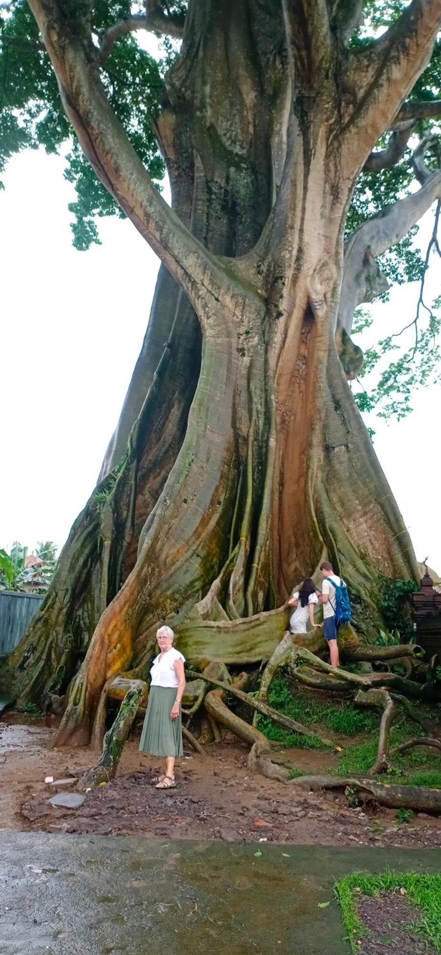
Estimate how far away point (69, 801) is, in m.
4.355
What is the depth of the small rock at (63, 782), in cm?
476.2
